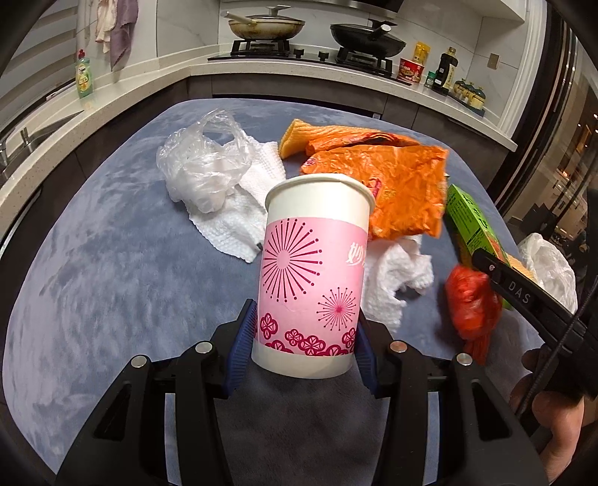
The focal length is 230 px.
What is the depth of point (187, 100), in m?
0.650
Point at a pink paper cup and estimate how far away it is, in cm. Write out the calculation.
Position in the image: (318, 215)
Edges: (260, 270), (363, 279)
Size in the image = √((363 − 260)² + (279 − 270)²) = 103 px
Physical size ≈ 4.6 cm
Depth = focal length × physical size ÷ size in the image = 230 × 4.6 ÷ 103 = 10.3 cm
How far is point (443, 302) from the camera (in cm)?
17.0
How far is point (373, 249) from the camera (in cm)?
14.5
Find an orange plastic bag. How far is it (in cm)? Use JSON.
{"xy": [406, 181], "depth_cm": 14.6}
